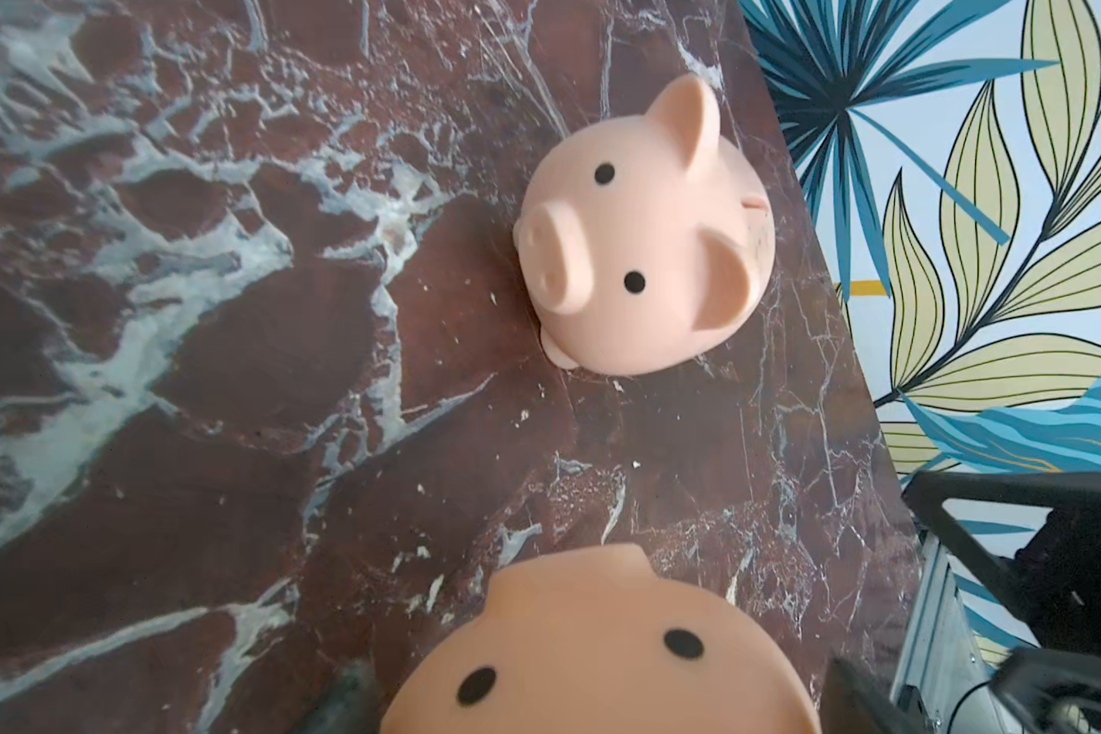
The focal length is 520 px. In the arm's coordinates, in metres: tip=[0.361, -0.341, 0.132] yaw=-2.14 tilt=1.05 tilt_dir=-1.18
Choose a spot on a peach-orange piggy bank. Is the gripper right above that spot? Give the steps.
Peach-orange piggy bank: pixel (606, 718)
Going straight down, the gripper lands at: (596, 680)
Offset right in the image ~ -0.008 m
Offset up in the image ~ -0.003 m
Image right, in the arm's axes = (cos(yaw), sin(yaw)) = (cos(-2.14), sin(-2.14)) = (-0.539, -0.842)
Image up, in the arm's axes = (-sin(yaw), cos(yaw)) = (0.842, -0.539)
Move = offset right * image right + offset up * image up = -0.008 * (-0.539, -0.842) + (-0.003) * (0.842, -0.539) = (0.002, 0.008) m
Target = tip + move = (0.361, -0.341) + (0.002, 0.008) = (0.363, -0.333) m
Length of the move = sqrt(0.002**2 + 0.008**2) = 0.008 m
Lined up (within 0.02 m)? 0.008 < 0.02, so yes
